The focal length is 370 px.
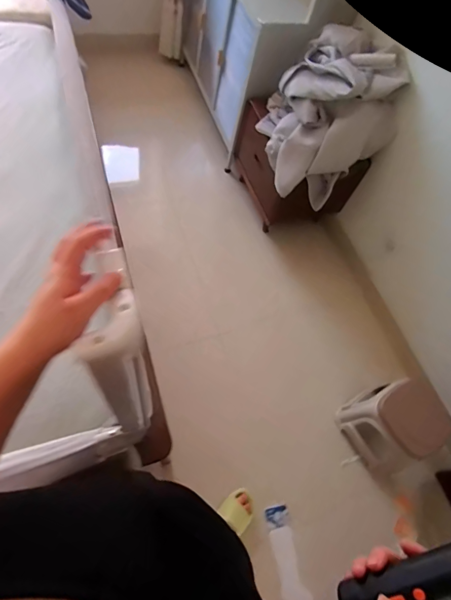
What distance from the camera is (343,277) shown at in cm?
206.9

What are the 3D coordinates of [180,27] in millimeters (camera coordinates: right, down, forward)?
(-283, -1727, 2330)

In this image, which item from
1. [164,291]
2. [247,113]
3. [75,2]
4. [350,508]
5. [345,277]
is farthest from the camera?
[164,291]

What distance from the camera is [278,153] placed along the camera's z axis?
153.1 centimetres

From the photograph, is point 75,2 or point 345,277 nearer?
point 75,2

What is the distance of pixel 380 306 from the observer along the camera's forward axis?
195.9 centimetres

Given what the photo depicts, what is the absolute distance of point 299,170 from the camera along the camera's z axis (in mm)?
1523

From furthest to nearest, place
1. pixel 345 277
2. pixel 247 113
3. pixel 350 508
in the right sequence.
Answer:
pixel 345 277
pixel 247 113
pixel 350 508

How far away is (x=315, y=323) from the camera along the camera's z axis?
2.194 metres

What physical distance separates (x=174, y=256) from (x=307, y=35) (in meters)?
1.320

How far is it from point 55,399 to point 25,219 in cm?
54.0

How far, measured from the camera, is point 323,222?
2021 mm

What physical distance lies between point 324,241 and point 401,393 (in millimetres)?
889

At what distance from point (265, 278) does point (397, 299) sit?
0.743 m

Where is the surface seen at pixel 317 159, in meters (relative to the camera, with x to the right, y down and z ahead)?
(0.373, -0.569, 1.486)

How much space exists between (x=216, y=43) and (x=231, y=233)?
1.022m

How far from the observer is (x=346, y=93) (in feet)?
4.413

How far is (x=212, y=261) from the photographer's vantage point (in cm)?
225.8

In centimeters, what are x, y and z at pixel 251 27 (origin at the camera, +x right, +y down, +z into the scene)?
(12.7, -135.7, 183.5)

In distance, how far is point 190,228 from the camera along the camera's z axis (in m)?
2.311

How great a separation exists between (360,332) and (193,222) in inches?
46.89

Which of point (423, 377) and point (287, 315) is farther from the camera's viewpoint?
point (287, 315)

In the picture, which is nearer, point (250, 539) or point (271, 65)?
point (250, 539)
